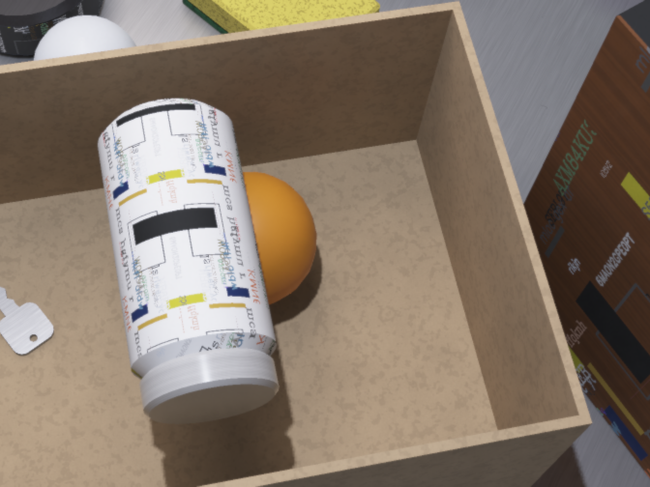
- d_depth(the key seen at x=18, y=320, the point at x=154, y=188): 0.094 m
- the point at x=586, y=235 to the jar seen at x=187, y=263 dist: 0.171 m
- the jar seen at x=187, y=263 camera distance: 0.470 m
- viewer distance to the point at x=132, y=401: 0.567 m
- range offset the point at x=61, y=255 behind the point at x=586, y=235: 0.088 m
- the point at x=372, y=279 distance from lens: 0.603 m
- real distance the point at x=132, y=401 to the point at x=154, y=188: 0.131 m
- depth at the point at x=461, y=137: 0.553 m
